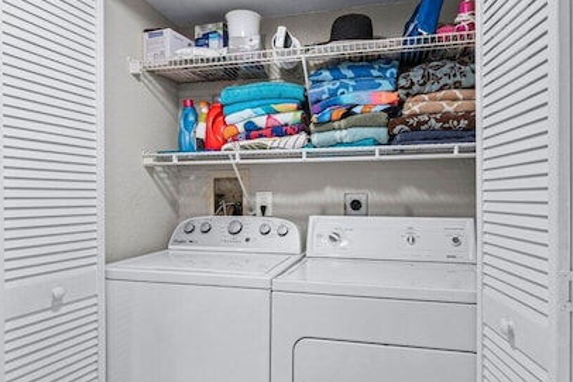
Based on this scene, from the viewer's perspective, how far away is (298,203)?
7.33 feet

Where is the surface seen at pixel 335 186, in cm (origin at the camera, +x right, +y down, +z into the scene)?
(24, -2, 219)

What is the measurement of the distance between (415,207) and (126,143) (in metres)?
1.33

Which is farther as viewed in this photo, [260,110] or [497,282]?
[260,110]

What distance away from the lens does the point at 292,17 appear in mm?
2299

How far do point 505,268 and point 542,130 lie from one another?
386 millimetres

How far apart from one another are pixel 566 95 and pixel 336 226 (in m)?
1.20

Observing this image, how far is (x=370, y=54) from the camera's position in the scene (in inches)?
72.8

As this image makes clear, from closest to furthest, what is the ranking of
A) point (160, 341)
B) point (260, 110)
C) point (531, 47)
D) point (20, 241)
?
point (531, 47) → point (20, 241) → point (160, 341) → point (260, 110)

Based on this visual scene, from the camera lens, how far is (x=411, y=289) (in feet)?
4.54

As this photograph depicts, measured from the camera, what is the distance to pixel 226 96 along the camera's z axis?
2.05 m

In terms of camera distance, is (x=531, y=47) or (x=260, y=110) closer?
(x=531, y=47)

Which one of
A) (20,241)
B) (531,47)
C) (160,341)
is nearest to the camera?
(531,47)

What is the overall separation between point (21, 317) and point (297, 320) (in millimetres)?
846

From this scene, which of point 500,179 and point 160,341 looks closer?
point 500,179

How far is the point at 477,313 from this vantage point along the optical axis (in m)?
1.32

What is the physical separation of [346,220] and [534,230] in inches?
39.7

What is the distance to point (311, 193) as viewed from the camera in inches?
87.4

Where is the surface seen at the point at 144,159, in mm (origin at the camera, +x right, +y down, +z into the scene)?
(-656, -142, 2106)

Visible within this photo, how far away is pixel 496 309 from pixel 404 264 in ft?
1.94

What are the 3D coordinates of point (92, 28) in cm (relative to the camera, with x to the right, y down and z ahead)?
(-72, -61, 171)

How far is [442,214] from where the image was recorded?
80.0 inches

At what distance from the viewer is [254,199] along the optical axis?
2.29 metres
